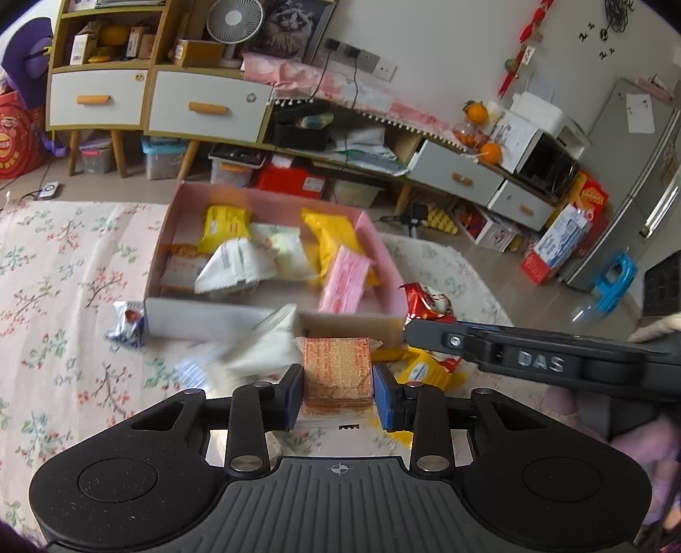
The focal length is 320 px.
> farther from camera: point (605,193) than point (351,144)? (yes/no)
yes
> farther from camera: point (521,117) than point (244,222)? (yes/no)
yes
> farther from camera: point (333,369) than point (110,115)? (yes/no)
no
